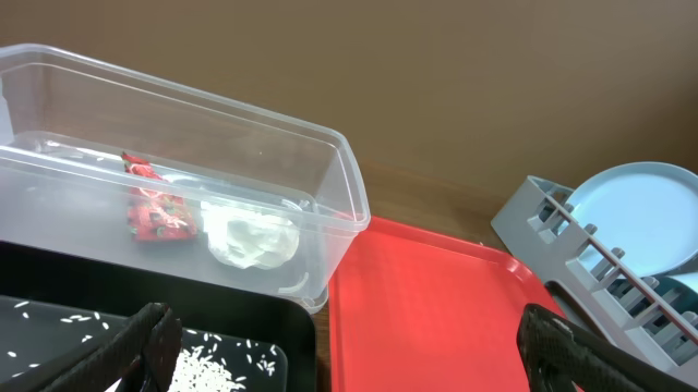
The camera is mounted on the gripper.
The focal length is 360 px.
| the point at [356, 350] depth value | 29 centimeters |
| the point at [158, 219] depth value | 24 centimeters |
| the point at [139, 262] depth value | 25 centimeters |
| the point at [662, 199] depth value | 50 centimeters |
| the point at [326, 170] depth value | 42 centimeters |
